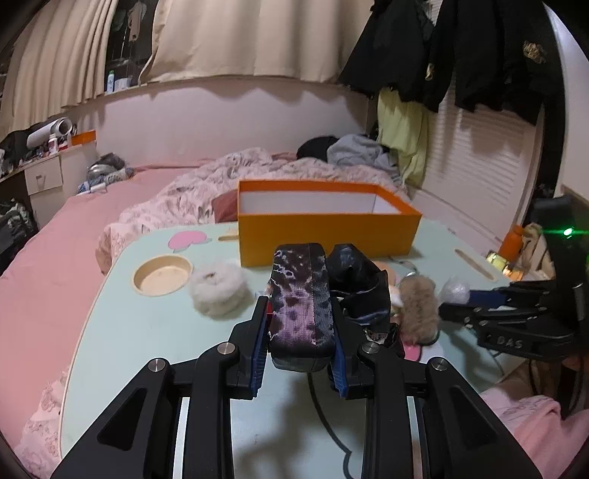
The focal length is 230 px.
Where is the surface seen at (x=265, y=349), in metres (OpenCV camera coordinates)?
(-0.012, 0.046, 0.089)

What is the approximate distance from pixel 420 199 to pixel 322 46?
1.070 meters

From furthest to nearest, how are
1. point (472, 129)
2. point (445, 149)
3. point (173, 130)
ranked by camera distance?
1. point (173, 130)
2. point (445, 149)
3. point (472, 129)

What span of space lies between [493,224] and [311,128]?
1.173 metres

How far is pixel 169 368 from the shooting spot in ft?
0.207

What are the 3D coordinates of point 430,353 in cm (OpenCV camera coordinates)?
(12.3, 10.2, 16.5)

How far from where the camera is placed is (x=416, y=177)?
99.5 centimetres

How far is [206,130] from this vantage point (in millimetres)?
1224

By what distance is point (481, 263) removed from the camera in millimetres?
309

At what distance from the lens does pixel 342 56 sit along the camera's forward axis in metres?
1.123

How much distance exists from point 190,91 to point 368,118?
1161mm

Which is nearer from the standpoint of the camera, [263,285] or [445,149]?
[263,285]

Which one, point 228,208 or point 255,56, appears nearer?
point 228,208

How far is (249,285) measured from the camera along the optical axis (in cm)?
23.8

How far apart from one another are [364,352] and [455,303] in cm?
16.1

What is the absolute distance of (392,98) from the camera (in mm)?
930

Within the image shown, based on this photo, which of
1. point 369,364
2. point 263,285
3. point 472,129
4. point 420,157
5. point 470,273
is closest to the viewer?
point 369,364

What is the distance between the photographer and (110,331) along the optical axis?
15.4cm

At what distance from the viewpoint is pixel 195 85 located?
3.485 ft

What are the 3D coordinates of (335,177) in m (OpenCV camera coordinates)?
(0.199, -0.303, 1.088)

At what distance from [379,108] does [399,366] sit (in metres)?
1.323

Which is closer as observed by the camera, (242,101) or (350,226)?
(350,226)
